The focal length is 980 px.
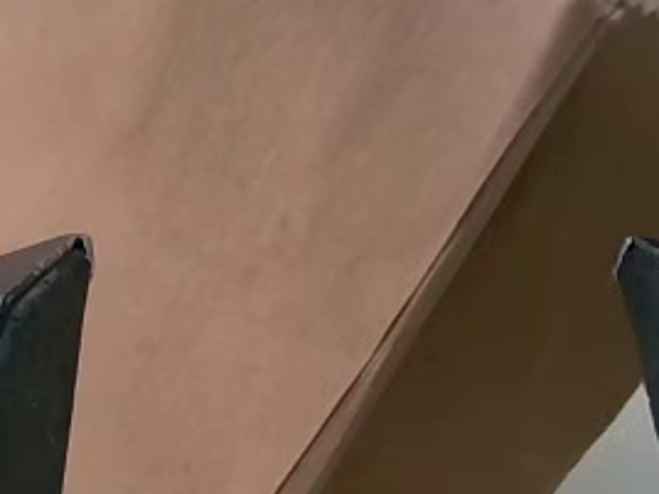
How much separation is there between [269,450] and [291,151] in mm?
41

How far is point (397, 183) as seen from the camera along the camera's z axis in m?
0.121

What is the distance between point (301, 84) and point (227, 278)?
0.096 ft

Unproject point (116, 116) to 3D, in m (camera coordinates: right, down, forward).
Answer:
(-0.035, -0.022, 0.159)

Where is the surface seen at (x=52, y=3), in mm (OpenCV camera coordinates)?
(-50, -44, 172)

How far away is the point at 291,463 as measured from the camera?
12.8cm

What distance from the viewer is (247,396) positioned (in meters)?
0.133

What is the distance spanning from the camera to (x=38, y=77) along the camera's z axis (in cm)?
17.4

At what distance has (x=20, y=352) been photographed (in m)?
0.076

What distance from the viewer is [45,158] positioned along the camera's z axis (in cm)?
17.2

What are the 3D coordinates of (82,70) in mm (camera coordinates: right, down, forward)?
(-43, -31, 166)

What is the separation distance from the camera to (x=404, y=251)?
120 millimetres

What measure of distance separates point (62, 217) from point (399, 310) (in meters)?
0.074

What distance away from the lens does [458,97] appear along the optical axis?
0.380ft

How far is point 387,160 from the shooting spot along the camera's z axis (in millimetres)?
122

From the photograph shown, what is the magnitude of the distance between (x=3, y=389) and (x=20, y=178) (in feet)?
0.371
